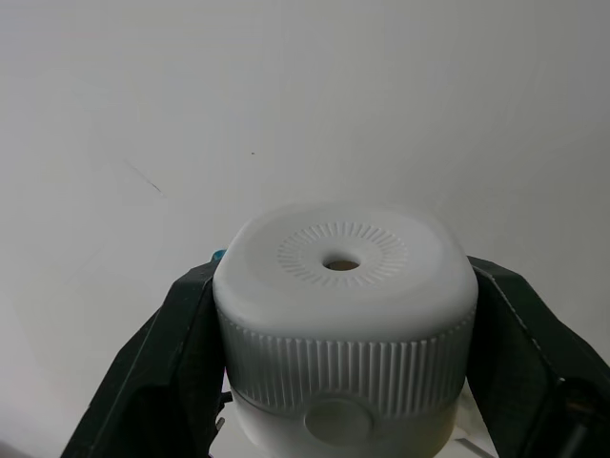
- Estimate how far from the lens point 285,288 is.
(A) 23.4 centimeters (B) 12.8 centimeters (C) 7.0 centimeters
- (C) 7.0 centimeters
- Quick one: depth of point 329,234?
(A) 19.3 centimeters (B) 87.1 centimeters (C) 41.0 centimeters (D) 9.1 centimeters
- (D) 9.1 centimeters
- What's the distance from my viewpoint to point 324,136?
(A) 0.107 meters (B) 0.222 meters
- (B) 0.222 meters
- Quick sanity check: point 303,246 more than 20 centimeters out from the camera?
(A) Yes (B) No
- (B) No
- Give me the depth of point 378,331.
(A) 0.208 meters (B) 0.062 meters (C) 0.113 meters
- (B) 0.062 meters
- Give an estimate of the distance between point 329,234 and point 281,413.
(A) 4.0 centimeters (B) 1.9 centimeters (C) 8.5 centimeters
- (A) 4.0 centimeters
